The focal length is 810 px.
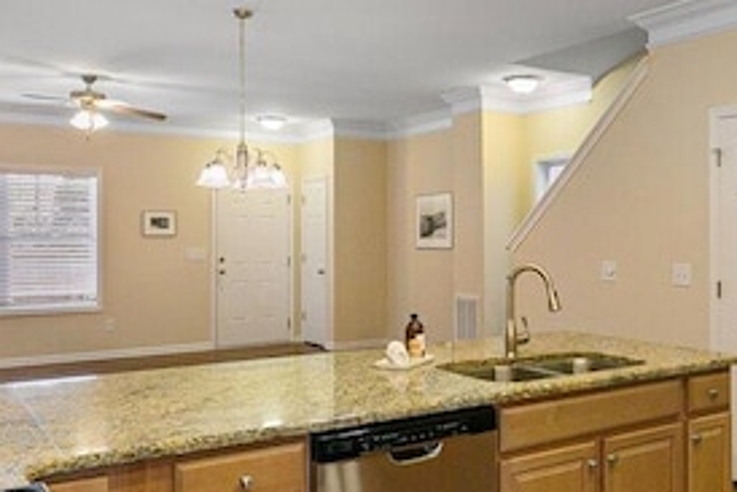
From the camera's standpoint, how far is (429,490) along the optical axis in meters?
2.37

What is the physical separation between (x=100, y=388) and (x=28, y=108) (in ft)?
21.0

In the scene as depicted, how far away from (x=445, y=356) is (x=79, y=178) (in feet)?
21.6

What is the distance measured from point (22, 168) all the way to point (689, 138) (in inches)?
261

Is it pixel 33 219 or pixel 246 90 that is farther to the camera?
pixel 33 219

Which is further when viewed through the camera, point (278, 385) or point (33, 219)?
point (33, 219)

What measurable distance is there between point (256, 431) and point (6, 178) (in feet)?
23.6

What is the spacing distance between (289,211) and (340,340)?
178 centimetres

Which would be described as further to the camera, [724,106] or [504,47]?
[504,47]

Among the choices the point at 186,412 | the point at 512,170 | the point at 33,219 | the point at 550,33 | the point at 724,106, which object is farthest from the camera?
the point at 33,219

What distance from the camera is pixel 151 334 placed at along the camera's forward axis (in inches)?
359

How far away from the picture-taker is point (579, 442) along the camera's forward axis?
265cm

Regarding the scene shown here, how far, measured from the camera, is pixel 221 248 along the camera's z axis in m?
9.50

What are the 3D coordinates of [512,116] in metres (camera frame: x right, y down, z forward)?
(1.31, -1.16, 7.08)

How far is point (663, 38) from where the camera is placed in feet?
14.7

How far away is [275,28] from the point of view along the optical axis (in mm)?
5097

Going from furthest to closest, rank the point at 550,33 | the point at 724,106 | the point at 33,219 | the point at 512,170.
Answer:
the point at 33,219, the point at 512,170, the point at 550,33, the point at 724,106

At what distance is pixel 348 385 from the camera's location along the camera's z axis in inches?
104

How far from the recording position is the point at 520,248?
5.77 metres

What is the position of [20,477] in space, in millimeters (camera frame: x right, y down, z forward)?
(-687, 465, 1761)

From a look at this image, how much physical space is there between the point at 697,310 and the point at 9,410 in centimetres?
343

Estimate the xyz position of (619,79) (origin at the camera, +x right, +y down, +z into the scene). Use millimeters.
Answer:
(1999, -1319, 6114)

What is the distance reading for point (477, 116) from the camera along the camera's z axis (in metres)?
7.02
